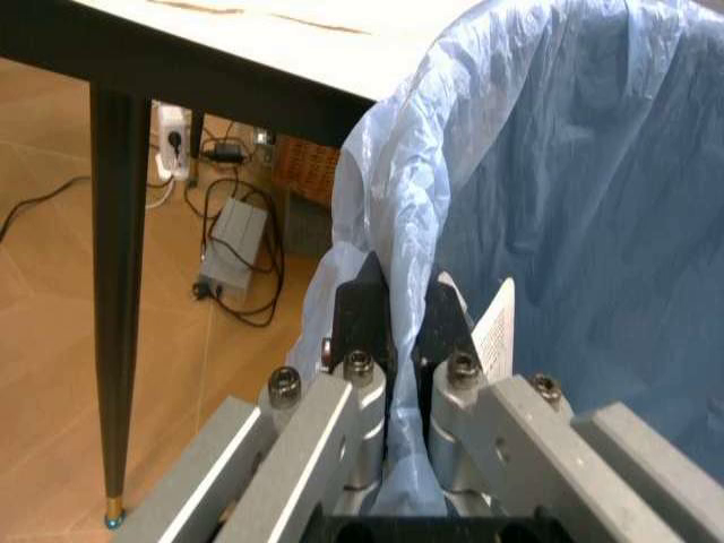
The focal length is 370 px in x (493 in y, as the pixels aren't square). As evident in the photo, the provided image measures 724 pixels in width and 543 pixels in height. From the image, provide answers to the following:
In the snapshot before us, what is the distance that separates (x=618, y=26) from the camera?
6.33 inches

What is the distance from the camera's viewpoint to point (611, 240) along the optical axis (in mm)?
204

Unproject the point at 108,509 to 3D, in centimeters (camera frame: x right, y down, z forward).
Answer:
(-45.5, 32.1, 65.4)

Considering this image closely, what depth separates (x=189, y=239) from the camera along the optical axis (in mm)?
1057

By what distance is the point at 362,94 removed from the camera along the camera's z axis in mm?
251

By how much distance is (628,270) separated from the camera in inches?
8.09

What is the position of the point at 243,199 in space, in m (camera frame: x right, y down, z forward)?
(-0.379, -0.183, 1.202)

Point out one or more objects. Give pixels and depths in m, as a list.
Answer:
- black table leg (119, 273): 0.386 m
- crinkled light blue bag (565, 170): 0.195 m

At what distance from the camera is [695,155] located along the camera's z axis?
0.18 meters

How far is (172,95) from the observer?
0.803 feet

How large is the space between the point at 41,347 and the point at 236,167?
2.225 feet

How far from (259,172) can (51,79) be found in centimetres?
69.9

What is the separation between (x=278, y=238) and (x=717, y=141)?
1.09m

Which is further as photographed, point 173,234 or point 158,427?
point 173,234

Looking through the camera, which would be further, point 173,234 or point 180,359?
point 173,234

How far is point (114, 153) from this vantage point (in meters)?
0.32

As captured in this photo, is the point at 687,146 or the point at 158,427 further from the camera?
the point at 158,427

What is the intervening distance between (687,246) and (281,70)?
0.24 metres
